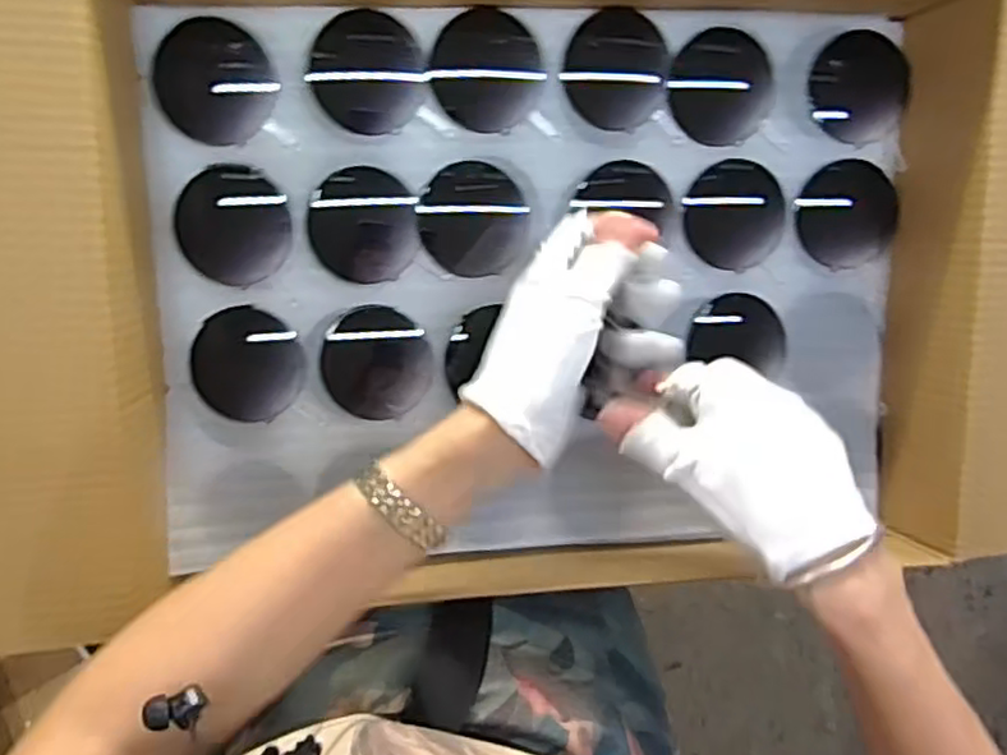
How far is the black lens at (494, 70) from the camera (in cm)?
45.1
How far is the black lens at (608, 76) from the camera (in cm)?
46.0
